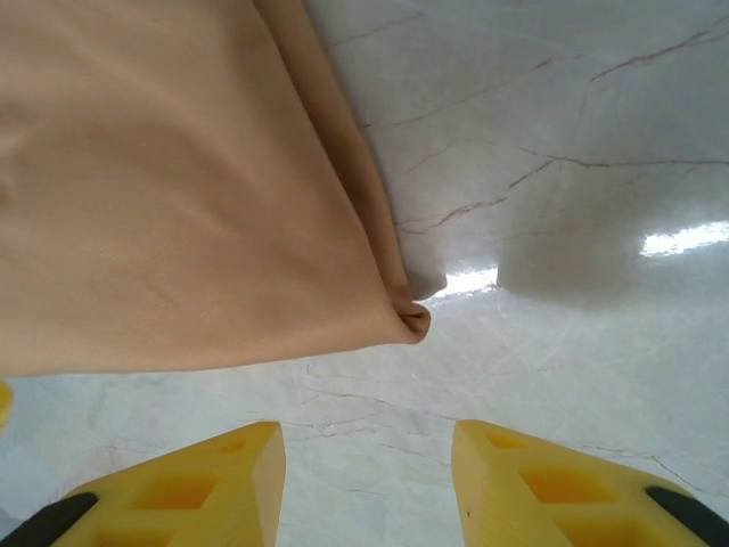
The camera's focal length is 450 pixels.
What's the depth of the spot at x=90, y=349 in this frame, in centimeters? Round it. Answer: 15 centimeters
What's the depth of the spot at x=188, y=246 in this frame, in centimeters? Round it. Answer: 12 centimeters
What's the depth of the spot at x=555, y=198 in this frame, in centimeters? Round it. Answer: 9 centimeters
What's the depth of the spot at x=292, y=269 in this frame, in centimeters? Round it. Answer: 11 centimeters
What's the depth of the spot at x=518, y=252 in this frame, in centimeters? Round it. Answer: 10 centimeters
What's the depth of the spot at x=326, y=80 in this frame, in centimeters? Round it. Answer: 9 centimeters
